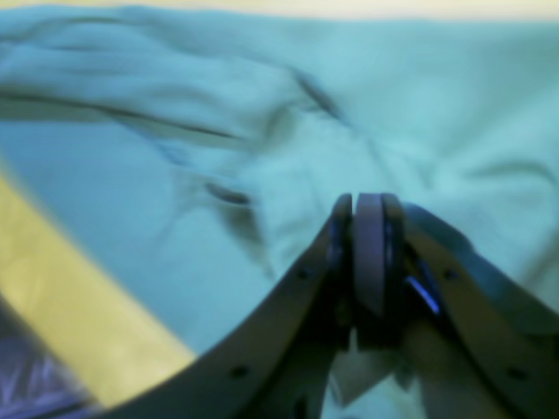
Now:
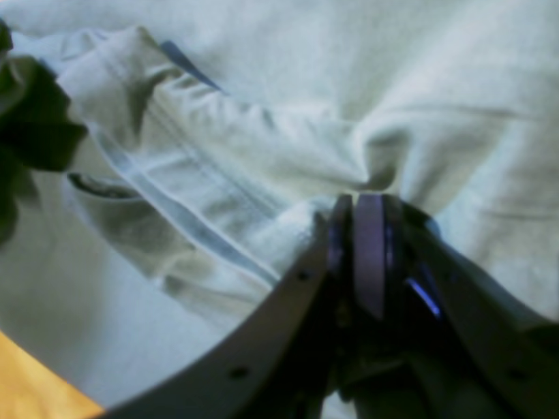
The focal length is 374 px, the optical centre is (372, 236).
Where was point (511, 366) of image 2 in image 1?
on the gripper
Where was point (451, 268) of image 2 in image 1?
on the gripper
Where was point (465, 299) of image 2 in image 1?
on the gripper
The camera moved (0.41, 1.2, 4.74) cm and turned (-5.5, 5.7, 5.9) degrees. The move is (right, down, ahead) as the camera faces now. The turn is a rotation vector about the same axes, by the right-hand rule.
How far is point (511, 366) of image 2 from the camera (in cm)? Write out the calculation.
Same point in image 1: it moves with the camera, so can't triangulate
Depth ≈ 6.0 cm
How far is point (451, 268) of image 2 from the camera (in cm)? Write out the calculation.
Same point in image 1: it moves with the camera, so can't triangulate
Depth ≈ 8.6 cm
